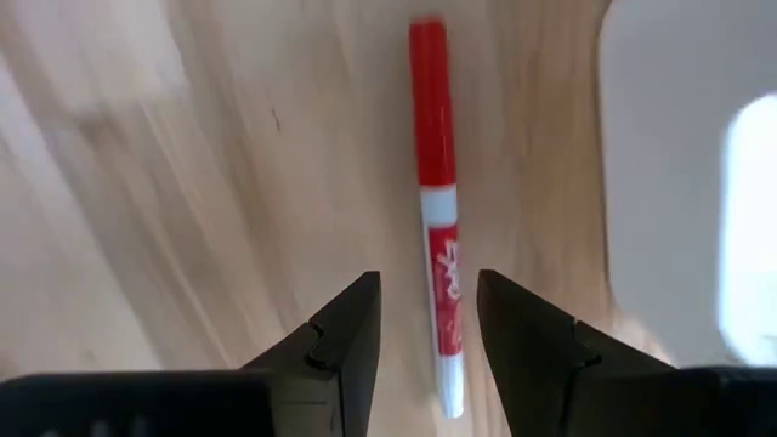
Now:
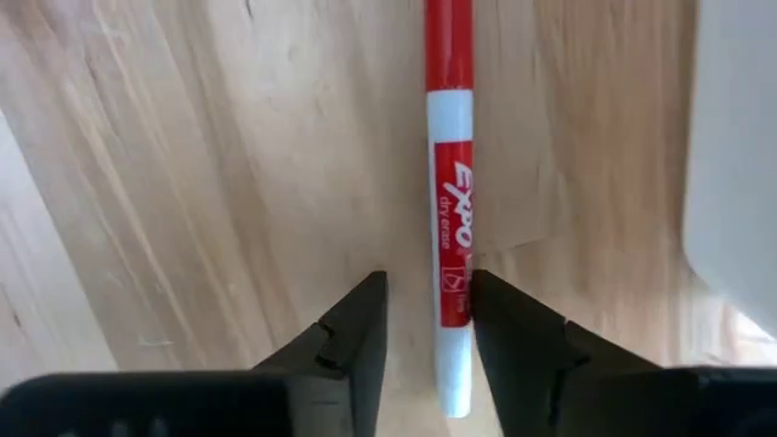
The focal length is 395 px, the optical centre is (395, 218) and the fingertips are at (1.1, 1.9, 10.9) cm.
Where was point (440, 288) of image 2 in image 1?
[436, 328]
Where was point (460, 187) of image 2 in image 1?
[449, 258]
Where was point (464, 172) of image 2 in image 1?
[452, 248]
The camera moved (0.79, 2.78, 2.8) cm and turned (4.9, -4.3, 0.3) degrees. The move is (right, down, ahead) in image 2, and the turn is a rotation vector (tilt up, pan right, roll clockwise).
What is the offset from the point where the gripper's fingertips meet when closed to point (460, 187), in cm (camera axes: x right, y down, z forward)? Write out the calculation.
Match in image 1: (449, 258)
Lens distortion: small
Corrected for the turn = (449, 258) rotated by (-4.9, 4.3, -0.3) degrees = (481, 293)
Disparity in y = 293 − 187 = 106 px
Pixels from centre = 293 − 218 = 75 px
Depth = (focal length × move down − pixels from centre × move ahead) ÷ disparity = (395 × 2.78 − 75 × 2.8) ÷ 106 = (1098.1 − 210) ÷ 106 = 888.1 ÷ 106 = 8.4 cm
Right of the camera = (x − centre x) × depth ÷ focal length = (460 − 395) × 8.4 ÷ 395 = 1.4 cm
Down from the camera = (y − centre y) × depth ÷ focal length = (187 − 218) × 8.4 ÷ 395 = -0.7 cm
From the fingertips = (right, down, depth) − fingertips = (1.4, -0.7, 8.4) − (1.1, 1.9, 10.9) = (0.3, -2.6, -2.5) cm
Between the fingers? no
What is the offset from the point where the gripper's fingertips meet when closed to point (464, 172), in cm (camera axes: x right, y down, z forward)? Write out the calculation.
Match in image 1: (452, 248)
Lens distortion: small
Corrected for the turn = (452, 248) rotated by (-4.9, 4.3, -0.3) degrees = (484, 283)
Disparity in y = 283 − 172 = 111 px
Pixels from centre = 283 − 218 = 65 px
Depth = (focal length × move down − pixels from centre × move ahead) ÷ disparity = (395 × 2.78 − 65 × 2.8) ÷ 111 = (1098.1 − 182) ÷ 111 = 916.1 ÷ 111 = 8.3 cm
Right of the camera = (x − centre x) × depth ÷ focal length = (464 − 395) × 8.3 ÷ 395 = 1.4 cm
Down from the camera = (y − centre y) × depth ÷ focal length = (172 − 218) × 8.3 ÷ 395 = -1.0 cm
From the fingertips = (right, down, depth) − fingertips = (1.4, -1.0, 8.3) − (1.1, 1.9, 10.9) = (0.3, -2.9, -2.6) cm
Between the fingers? no
